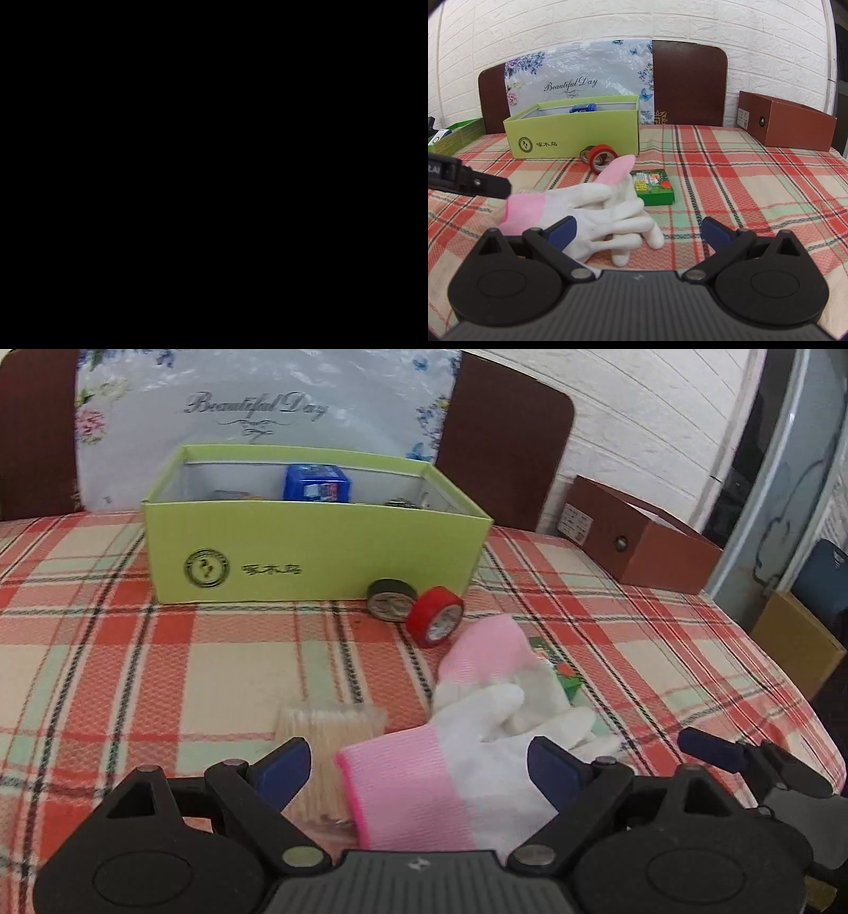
Seen from the camera, which is farther off, the brown box at <787, 123> or the tape rolls at <600, 157>?
(A) the brown box
(B) the tape rolls
Answer:
(A) the brown box
What's the camera's distance to the small green packet at <655, 186>?
(A) 51.2 cm
(B) 24.8 cm
Answer:
(B) 24.8 cm
Which object has the greater depth, the surface at <681, 50> or the surface at <493, 192>?
(A) the surface at <493, 192>
(B) the surface at <681, 50>
Answer:
(B) the surface at <681, 50>
100 cm: is the surface at <678, 110> farther than that from the camera?
(A) Yes
(B) No
Answer:
(B) No
